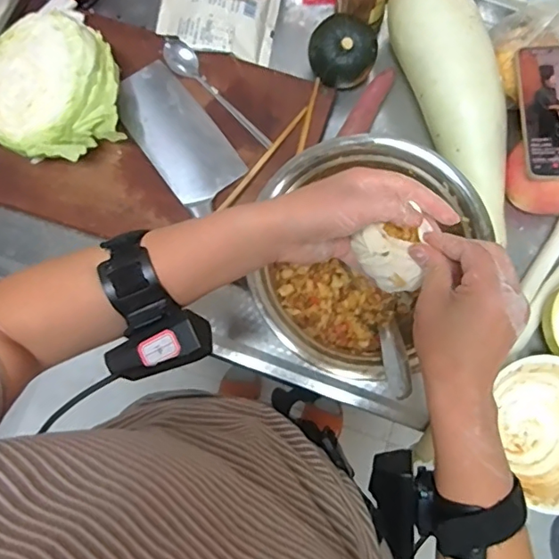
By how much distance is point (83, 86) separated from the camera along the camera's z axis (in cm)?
56.3

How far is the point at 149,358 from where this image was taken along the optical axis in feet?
1.21

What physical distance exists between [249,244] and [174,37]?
42.6 centimetres

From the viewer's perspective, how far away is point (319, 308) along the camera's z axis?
567 millimetres

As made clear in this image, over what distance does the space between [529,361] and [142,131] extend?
20.51 inches

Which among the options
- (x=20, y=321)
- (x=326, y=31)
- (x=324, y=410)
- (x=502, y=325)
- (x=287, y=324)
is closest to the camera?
(x=502, y=325)

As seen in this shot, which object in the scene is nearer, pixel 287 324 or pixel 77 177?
pixel 287 324

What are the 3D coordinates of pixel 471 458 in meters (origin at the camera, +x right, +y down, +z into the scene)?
(0.122, 0.113, 0.332)

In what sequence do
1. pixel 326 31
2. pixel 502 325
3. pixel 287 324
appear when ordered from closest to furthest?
pixel 502 325 < pixel 287 324 < pixel 326 31

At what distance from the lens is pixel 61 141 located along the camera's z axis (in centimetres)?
57.7

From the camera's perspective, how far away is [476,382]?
33.5cm

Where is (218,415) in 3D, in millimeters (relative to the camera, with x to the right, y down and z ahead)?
(-50, 112, 446)

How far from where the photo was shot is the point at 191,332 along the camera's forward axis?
0.36 m

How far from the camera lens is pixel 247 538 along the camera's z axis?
11.73 inches

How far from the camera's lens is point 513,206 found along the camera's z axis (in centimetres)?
62.8

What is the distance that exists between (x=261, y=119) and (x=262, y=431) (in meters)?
0.39

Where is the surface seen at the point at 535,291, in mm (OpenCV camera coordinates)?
(304, 14, 609)

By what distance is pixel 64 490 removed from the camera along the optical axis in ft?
0.88

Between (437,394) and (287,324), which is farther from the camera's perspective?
(287,324)

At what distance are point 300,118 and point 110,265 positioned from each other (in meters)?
0.36

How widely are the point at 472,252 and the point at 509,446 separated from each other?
345mm

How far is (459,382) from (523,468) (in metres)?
0.32

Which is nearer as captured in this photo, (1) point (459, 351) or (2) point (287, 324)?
(1) point (459, 351)
